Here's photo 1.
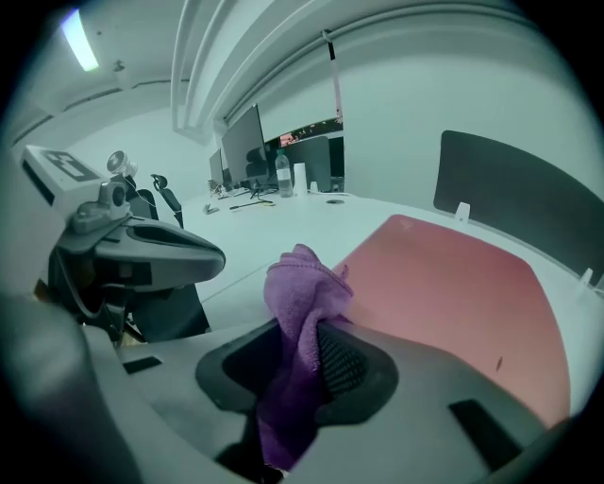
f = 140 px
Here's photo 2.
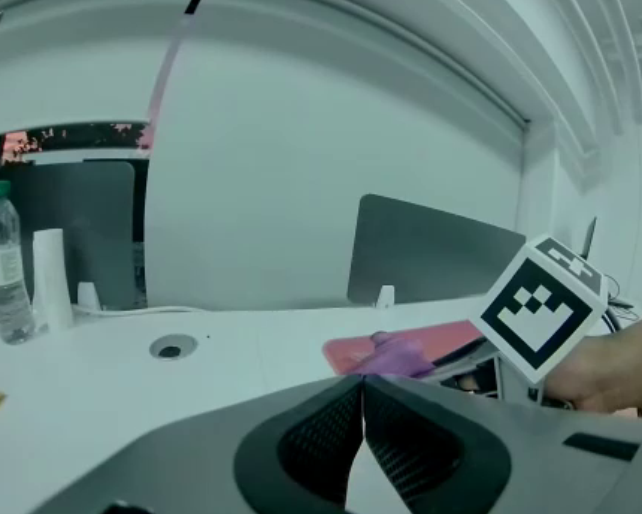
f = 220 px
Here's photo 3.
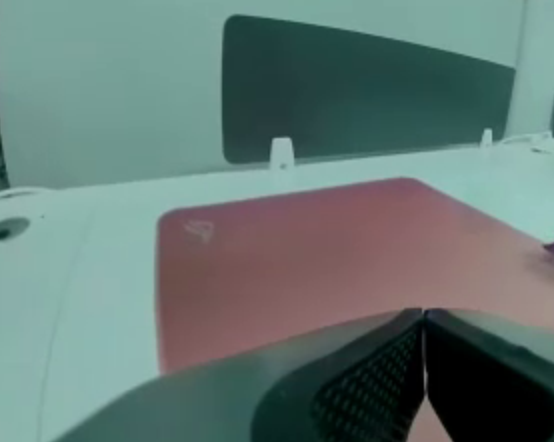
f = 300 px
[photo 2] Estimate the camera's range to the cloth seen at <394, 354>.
Close to 22.3cm.

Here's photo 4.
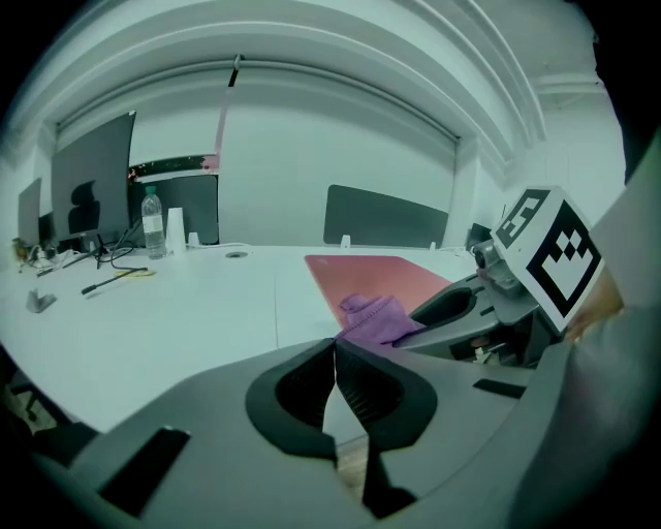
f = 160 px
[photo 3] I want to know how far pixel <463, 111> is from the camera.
Close to 61.8cm.

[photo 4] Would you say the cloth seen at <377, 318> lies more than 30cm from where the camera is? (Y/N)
N

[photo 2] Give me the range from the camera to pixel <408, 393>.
That's 7.6cm.

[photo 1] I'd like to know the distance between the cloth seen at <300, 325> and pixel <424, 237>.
It comes to 29.6cm.

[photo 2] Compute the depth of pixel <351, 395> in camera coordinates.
Depth: 8.7cm.

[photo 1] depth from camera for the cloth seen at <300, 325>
Around 9.3cm.

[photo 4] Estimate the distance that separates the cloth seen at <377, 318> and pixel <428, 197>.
Best guess: 128.4cm.

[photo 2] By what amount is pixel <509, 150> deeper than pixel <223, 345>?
It's 64.1cm deeper.

